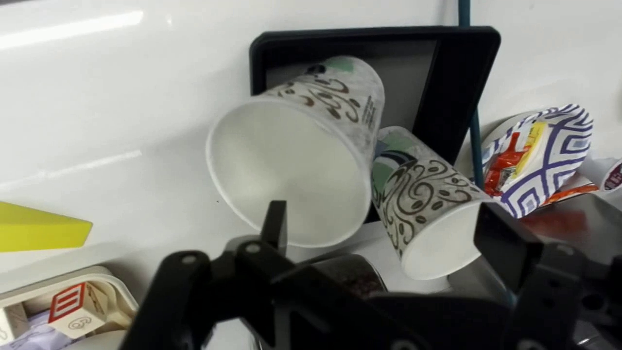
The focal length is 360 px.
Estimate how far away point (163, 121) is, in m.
0.27
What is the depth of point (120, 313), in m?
0.34
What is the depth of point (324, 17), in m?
0.26
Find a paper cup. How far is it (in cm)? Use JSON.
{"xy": [290, 147], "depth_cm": 18.1}
